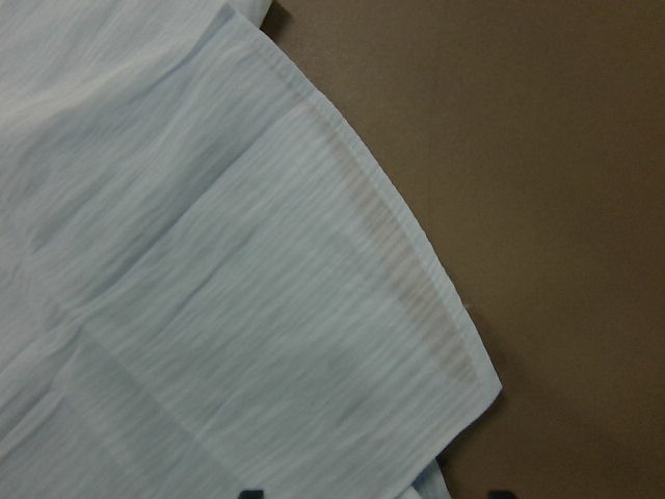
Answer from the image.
pixel x=316, y=84 z distance from camera	22.9 centimetres
viewer distance to pixel x=358, y=105	22.1 centimetres
pixel x=537, y=402 camera range	17.6 centimetres
closer: pixel x=23, y=69 or pixel x=461, y=464	pixel x=461, y=464
pixel x=85, y=271 depth	23.0 centimetres
pixel x=421, y=445 distance from lens	17.9 centimetres
